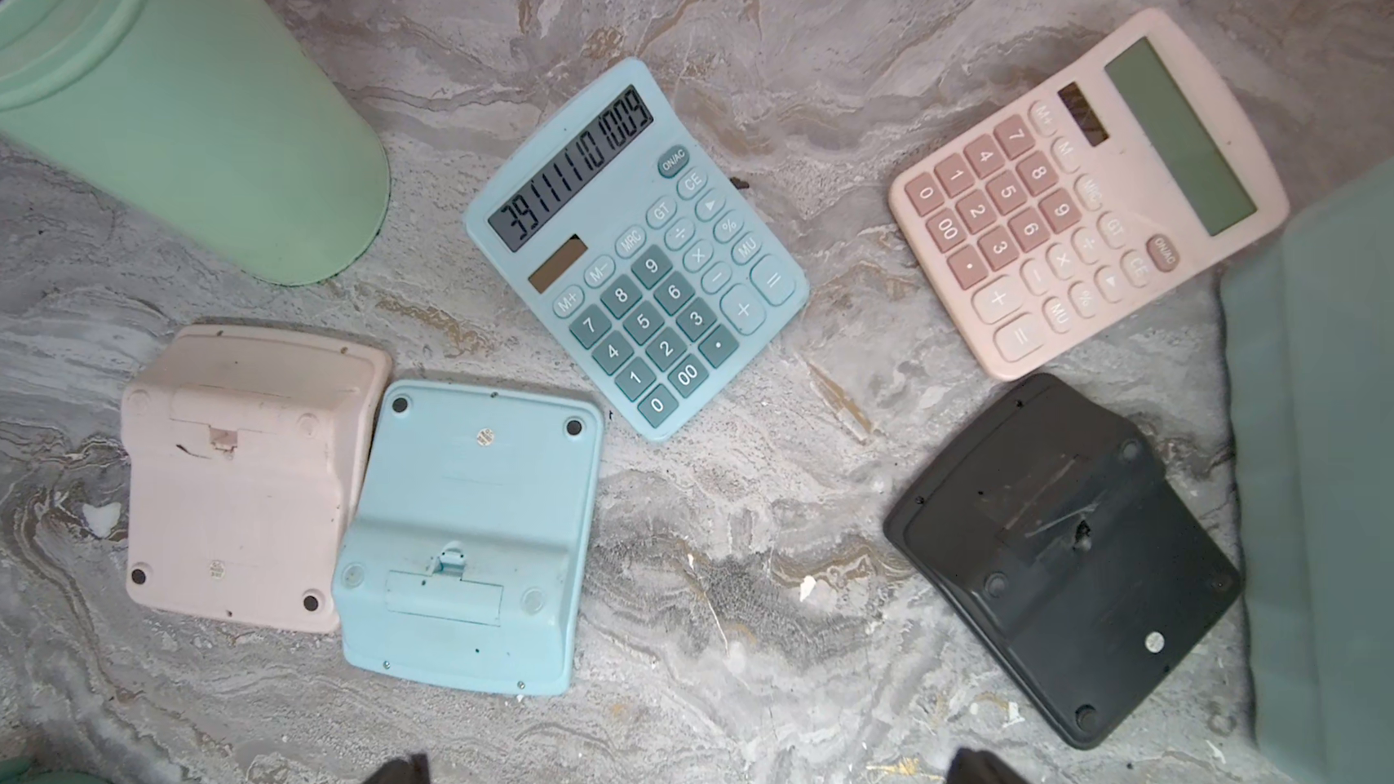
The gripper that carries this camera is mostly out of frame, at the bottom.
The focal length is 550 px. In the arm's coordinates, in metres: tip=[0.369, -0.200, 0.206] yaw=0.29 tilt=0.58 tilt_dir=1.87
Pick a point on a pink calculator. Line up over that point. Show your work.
Pink calculator: pixel (1087, 192)
Spot straight below the gripper: (690, 612)
Offset right in the picture ≈ 0.199 m
Offset up in the picture ≈ 0.196 m
Picture right, in the arm's axes = (cos(yaw), sin(yaw)) = (cos(0.29), sin(0.29)) = (0.958, 0.286)
Picture up, in the arm's axes = (-sin(yaw), cos(yaw)) = (-0.286, 0.958)
Move = offset right * picture right + offset up * picture up = 0.199 * (0.958, 0.286) + 0.196 * (-0.286, 0.958) = (0.135, 0.245) m
Target = tip + move = (0.369, -0.200) + (0.135, 0.245) = (0.504, 0.045) m
Length of the move = sqrt(0.135^2 + 0.245^2) = 0.280 m
Lined up already (within 0.02 m)? 0.280 >= 0.02, so no
